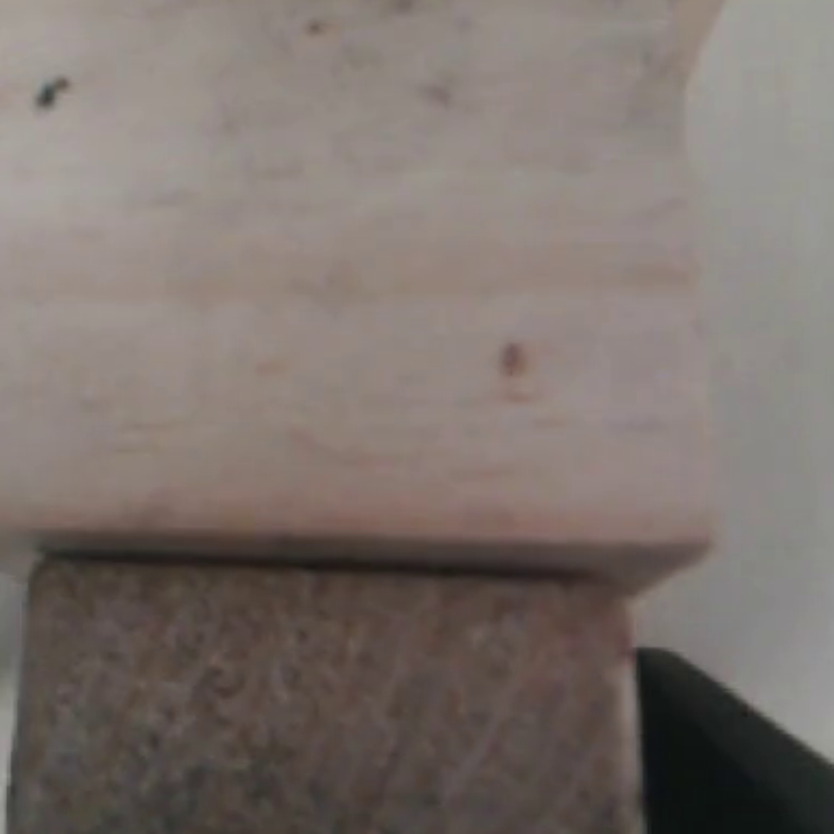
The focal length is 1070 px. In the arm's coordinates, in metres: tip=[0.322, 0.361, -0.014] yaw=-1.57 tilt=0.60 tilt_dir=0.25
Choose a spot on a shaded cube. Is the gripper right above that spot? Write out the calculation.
Shaded cube: pixel (311, 800)
Where the gripper would land: (299, 732)
Gap right in the picture ≈ 0.008 m
Gap up in the picture ≈ -0.002 m
Picture right, in the arm's axes = (cos(yaw), sin(yaw)) = (cos(-1.57), sin(-1.57)) = (0.001, -1.000)
Picture up, in the arm's axes = (-sin(yaw), cos(yaw)) = (1.000, 0.001)
Move = gap right × picture right + gap up × picture up = 0.008 × (0.001, -1.000) + (-0.002) × (1.000, 0.001) = (-0.002, -0.008) m
Goal = tip + move = (0.322, 0.361) + (-0.002, -0.008) = (0.320, 0.353) m
Length of the move = √((-0.002)² + (-0.008)²) = 0.008 m
Lined up (within 0.02 m)? 0.008 < 0.02, so yes
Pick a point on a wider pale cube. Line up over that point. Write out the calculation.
Wider pale cube: pixel (311, 279)
Where the gripper would land: (299, 732)
Gap right in the picture ≈ 0.008 m
Gap up in the picture ≈ 0.033 m
Picture right, in the arm's axes = (cos(yaw), sin(yaw)) = (cos(-1.57), sin(-1.57)) = (0.001, -1.000)
Picture up, in the arm's axes = (-sin(yaw), cos(yaw)) = (1.000, 0.001)
Move = gap right × picture right + gap up × picture up = 0.008 × (0.001, -1.000) + 0.033 × (1.000, 0.001) = (0.033, -0.008) m
Goal = tip + move = (0.322, 0.361) + (0.033, -0.008) = (0.355, 0.353) m
Length of the move = √(0.033² + (-0.008)²) = 0.034 m
Lined up before moving (within 0.02 m)? 0.034 ≥ 0.02, so no
